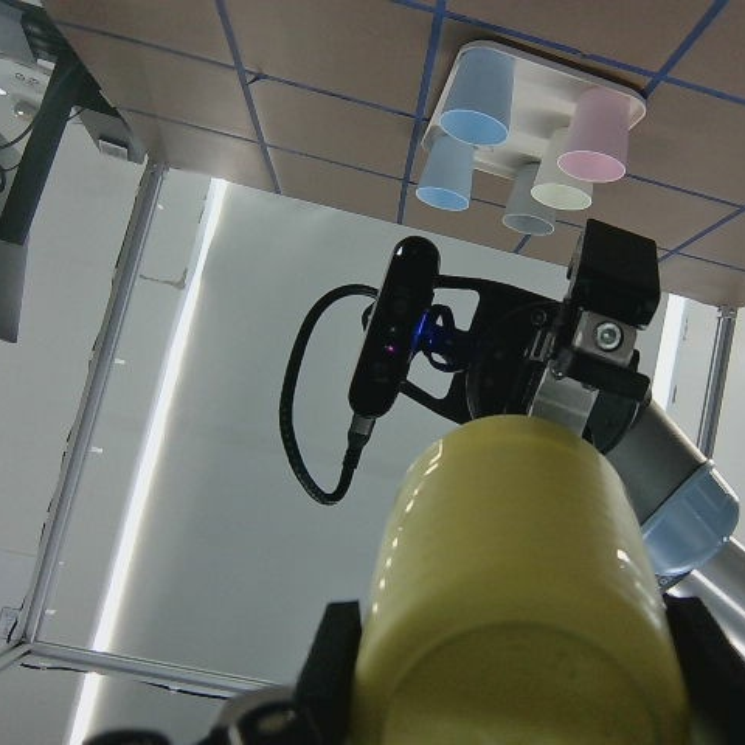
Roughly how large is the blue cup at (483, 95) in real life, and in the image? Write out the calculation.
Actual size ~ 9.8 cm
Edges: (470, 141), (496, 52)
Apparent size = sqrt((496 - 470)**2 + (141 - 52)**2) = 93 px
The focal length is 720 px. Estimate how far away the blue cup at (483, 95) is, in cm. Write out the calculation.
Distance = focal length * actual size / apparent size = 720 * 9.8 / 93 = 75.9 cm
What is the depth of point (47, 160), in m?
1.12
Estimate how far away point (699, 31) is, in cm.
67.8
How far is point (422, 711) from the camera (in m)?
0.12
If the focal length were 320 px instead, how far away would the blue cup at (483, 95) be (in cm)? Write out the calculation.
Distance = focal length * actual size / apparent size = 320 * 9.8 / 93 = 33.7 cm
